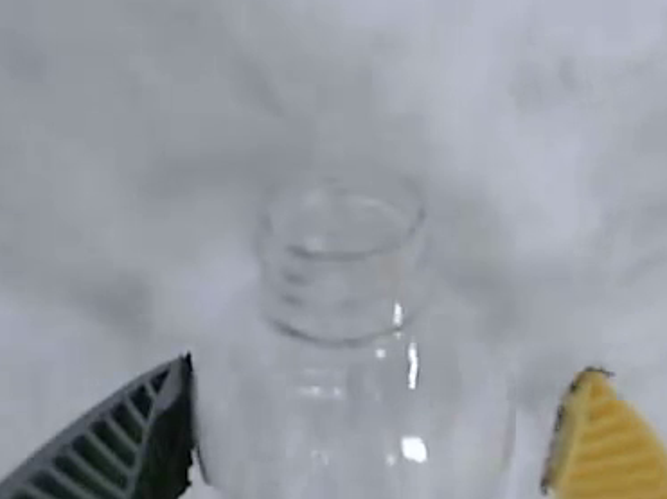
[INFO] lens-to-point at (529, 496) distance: 15.9 centimeters
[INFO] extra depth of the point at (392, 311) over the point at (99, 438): 2.2 centimeters
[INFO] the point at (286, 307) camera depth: 12.8 centimeters
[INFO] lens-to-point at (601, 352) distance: 14.5 centimeters
